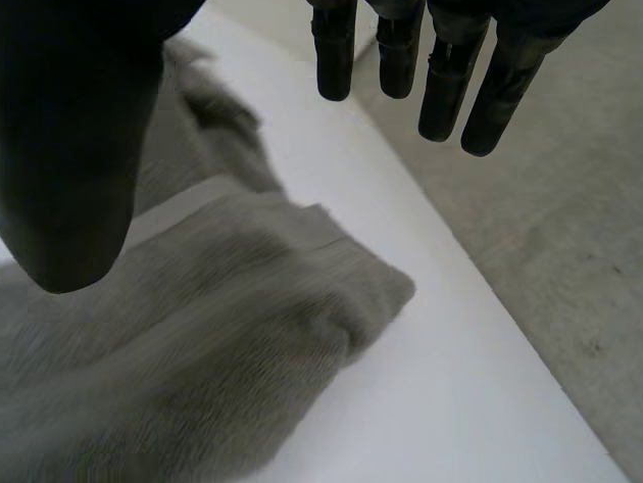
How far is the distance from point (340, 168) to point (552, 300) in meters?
0.401

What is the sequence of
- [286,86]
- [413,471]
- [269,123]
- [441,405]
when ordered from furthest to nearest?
[286,86]
[269,123]
[441,405]
[413,471]

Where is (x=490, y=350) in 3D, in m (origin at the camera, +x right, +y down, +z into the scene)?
(0.223, 0.144, 0.532)

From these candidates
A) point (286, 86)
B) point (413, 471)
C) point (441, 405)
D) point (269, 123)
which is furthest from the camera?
point (286, 86)

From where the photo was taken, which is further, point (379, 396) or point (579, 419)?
point (579, 419)

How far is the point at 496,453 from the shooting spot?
0.378m

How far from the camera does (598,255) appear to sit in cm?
60.9

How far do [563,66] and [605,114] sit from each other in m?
0.113

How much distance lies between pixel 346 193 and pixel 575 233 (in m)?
0.373

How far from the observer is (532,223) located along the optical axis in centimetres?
67.8

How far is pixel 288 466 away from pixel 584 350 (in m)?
0.566

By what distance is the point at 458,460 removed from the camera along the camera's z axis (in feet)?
1.093

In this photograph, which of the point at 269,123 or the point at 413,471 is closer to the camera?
the point at 413,471

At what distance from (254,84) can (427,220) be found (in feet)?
1.230

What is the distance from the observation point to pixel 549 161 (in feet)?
2.192

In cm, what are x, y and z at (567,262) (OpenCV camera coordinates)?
(39.1, 3.4, 63.7)

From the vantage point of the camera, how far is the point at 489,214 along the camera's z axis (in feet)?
2.392

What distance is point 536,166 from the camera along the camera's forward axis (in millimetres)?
682

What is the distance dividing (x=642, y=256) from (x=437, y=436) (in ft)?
1.496

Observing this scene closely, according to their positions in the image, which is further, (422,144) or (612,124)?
(422,144)

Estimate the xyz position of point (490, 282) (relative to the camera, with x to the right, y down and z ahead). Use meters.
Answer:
(0.300, 0.072, 0.716)

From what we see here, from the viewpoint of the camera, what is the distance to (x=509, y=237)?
702 mm

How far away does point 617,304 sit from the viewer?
58.7 cm
